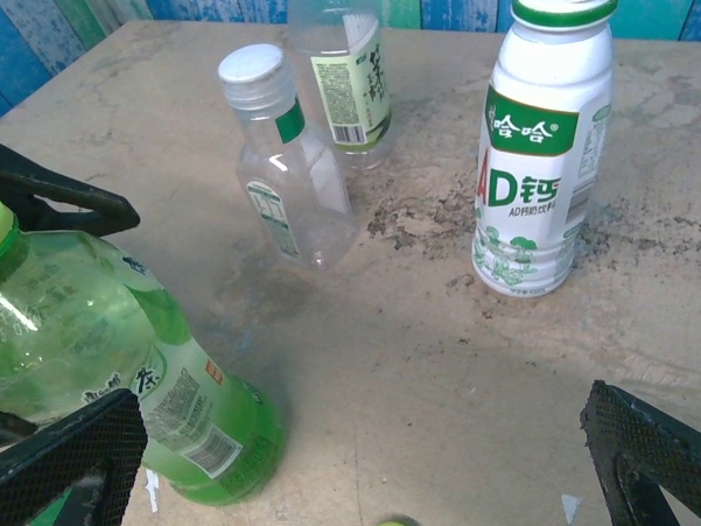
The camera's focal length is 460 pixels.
Tell me how far into the scene the spot at x=205, y=461 sits, measured from the camera. I need it in inches. Number only. 8.5
I want the one farther from the camera, the spot at x=161, y=180 or the spot at x=539, y=92. spot at x=161, y=180
I need to know: is the spot at x=565, y=139 over 10 in from the camera? Yes or no? no
